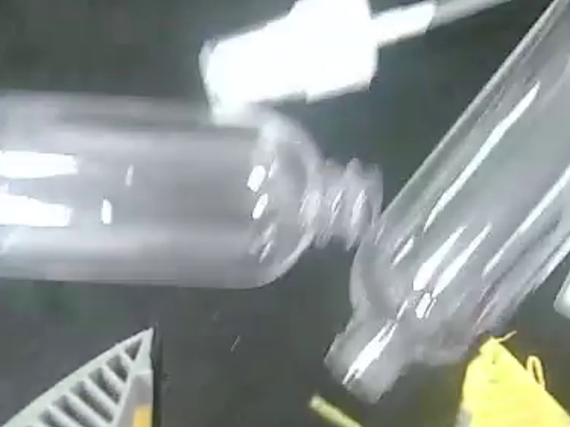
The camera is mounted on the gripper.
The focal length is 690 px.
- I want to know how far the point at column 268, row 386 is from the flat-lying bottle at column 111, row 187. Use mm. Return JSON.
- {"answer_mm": 78}
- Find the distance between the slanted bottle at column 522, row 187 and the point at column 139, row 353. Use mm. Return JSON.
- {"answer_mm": 121}
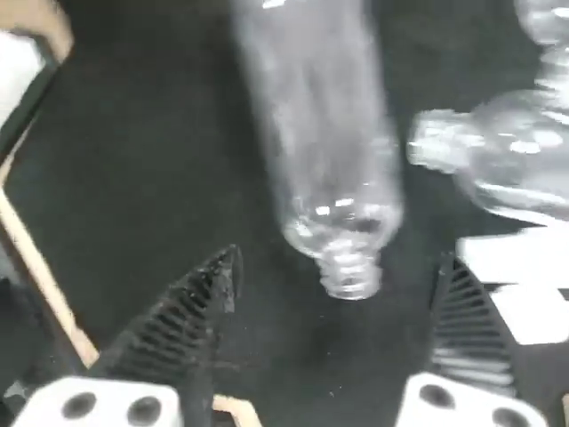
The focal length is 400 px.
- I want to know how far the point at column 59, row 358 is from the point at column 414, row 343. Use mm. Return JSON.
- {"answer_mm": 150}
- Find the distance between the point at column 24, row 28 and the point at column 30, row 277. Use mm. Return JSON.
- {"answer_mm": 93}
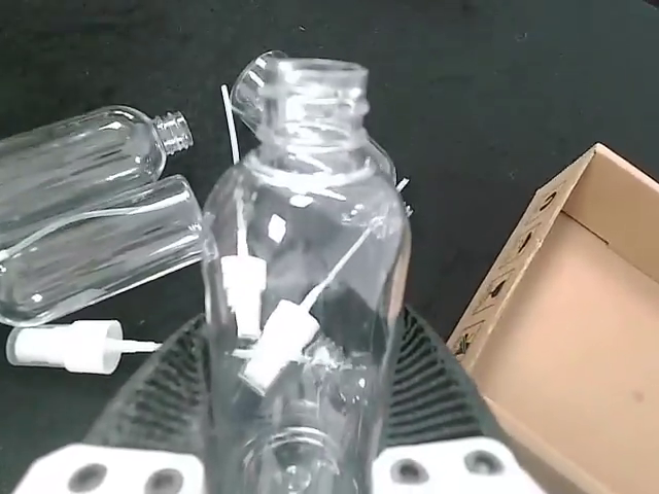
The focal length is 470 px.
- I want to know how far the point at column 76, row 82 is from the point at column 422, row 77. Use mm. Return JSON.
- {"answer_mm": 201}
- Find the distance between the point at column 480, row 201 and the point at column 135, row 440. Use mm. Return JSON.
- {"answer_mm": 230}
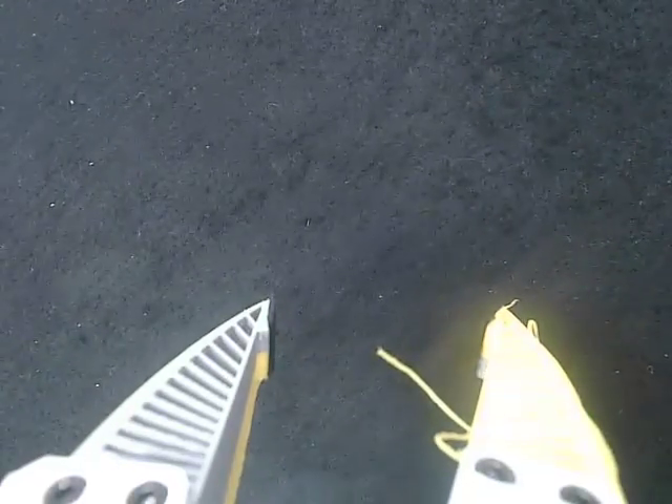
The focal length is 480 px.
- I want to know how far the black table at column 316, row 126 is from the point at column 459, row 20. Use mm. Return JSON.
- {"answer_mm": 80}
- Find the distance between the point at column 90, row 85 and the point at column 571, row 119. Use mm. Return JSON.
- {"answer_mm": 224}
